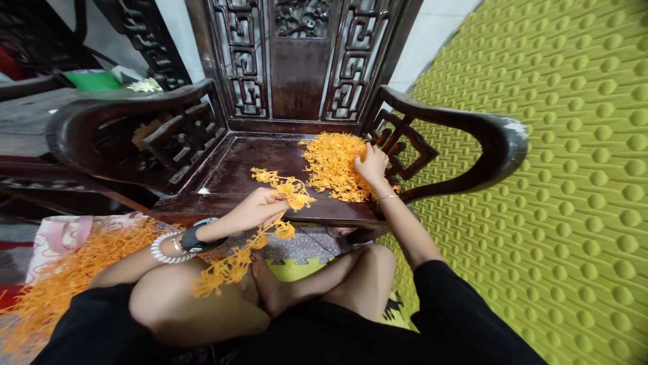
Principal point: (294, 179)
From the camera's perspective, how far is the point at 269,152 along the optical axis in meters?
0.57

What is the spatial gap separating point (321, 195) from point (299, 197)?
0.23 metres

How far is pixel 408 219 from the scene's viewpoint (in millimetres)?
304

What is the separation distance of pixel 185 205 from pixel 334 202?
360 millimetres

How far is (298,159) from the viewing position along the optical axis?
21.26 inches

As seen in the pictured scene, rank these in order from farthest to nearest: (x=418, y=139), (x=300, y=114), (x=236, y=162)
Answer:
(x=300, y=114) > (x=236, y=162) > (x=418, y=139)

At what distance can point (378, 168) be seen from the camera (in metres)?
0.38

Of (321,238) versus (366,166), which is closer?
(366,166)

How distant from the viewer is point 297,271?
0.55 meters

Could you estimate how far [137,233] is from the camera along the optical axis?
576mm

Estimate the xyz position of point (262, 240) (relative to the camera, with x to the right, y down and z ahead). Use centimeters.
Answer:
(-4.1, 10.4, 20.5)

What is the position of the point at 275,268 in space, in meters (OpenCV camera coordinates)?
(-0.066, 0.401, 0.548)

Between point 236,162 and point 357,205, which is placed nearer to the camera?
point 357,205

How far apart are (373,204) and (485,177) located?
0.21 meters

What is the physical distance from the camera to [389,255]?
1.626ft

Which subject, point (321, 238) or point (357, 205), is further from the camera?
point (321, 238)

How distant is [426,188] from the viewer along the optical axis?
0.34m

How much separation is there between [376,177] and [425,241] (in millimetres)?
177

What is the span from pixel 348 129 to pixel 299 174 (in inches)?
14.21

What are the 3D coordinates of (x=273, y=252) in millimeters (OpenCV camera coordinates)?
(-78, 363, 599)

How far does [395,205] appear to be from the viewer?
32.3 centimetres

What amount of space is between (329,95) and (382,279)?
2.511 feet

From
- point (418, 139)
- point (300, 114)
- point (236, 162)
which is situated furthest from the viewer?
point (300, 114)
